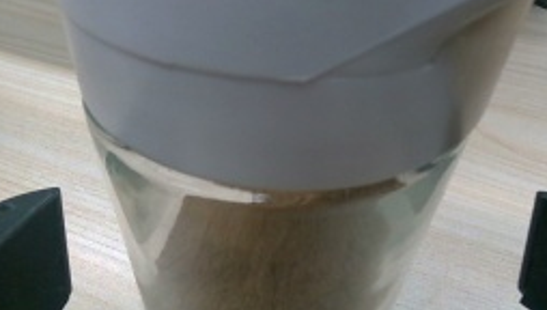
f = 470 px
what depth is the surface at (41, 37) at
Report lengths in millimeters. Roughly 243mm from the viewpoint.
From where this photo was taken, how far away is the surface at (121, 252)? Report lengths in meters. About 0.153m.
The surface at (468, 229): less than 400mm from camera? yes
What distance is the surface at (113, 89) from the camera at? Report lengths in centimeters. Looks like 6.3cm.
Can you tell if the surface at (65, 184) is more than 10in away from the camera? no
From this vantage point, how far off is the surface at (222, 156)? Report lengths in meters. That's 0.062m.
